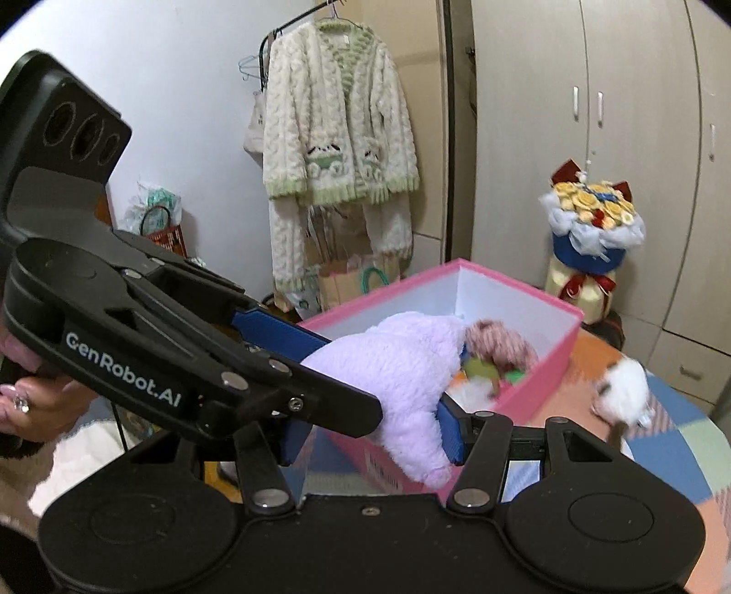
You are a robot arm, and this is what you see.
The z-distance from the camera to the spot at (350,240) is 1.546 metres.
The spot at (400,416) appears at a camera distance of 0.131 metres.
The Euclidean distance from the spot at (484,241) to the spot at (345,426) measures 1.053 metres.
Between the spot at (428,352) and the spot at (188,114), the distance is 1.473 metres.
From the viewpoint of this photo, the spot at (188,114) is 1.058 metres away.
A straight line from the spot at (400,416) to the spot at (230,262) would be 1.577 metres long.
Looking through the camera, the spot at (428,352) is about 0.145 metres away.
